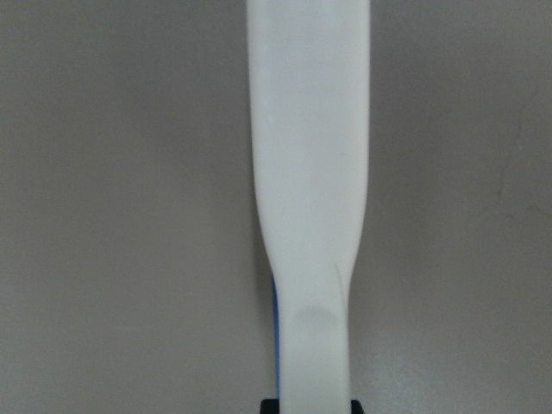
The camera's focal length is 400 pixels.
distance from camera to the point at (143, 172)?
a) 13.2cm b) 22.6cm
b) 22.6cm
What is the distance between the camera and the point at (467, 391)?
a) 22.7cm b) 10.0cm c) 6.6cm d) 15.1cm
a) 22.7cm
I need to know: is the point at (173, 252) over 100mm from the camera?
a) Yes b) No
a) Yes
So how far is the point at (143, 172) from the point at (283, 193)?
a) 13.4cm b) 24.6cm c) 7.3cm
a) 13.4cm
